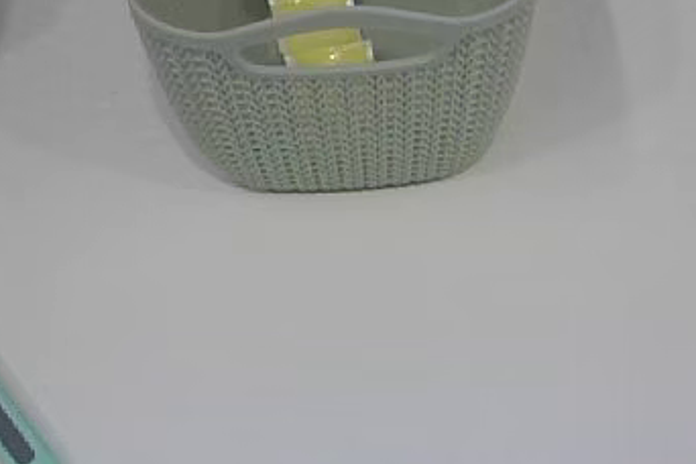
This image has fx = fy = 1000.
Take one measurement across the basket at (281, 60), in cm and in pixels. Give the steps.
True size ≈ 13.5 cm
Endpoints: (151, 60), (522, 60)
Size in pixels = 522 - 151 = 371 px
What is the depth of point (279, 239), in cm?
40.8
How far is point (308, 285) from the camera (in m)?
0.395
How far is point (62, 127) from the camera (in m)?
0.441
